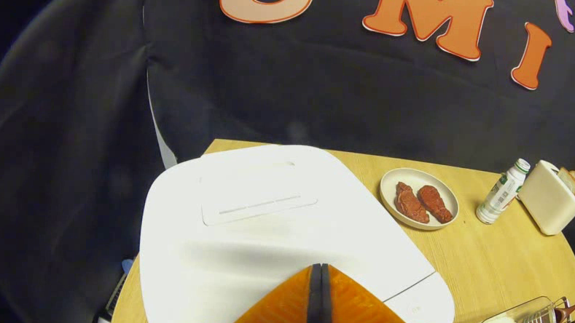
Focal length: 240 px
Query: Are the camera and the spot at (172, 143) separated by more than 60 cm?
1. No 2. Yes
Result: 2
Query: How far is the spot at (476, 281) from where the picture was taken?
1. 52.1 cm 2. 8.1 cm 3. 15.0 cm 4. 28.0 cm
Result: 4
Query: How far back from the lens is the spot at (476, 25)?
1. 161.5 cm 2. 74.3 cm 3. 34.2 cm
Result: 3
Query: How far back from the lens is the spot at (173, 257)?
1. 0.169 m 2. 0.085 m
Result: 1
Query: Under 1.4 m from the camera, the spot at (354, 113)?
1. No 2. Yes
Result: 2
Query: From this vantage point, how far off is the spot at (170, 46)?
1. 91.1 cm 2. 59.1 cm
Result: 2
